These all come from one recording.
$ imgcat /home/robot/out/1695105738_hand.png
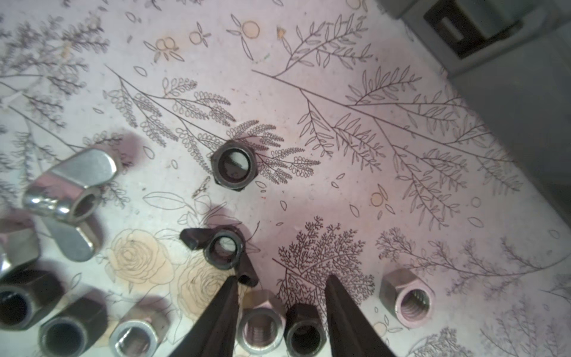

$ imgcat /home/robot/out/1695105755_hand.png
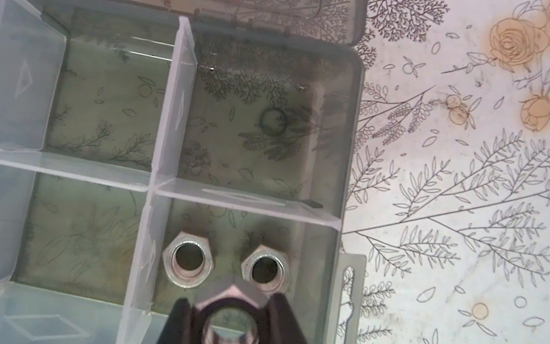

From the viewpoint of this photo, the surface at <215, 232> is 17.9 centimetres away.
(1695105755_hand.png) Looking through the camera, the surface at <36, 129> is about 15.2 centimetres away.
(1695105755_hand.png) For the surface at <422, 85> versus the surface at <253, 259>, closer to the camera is the surface at <253, 259>.
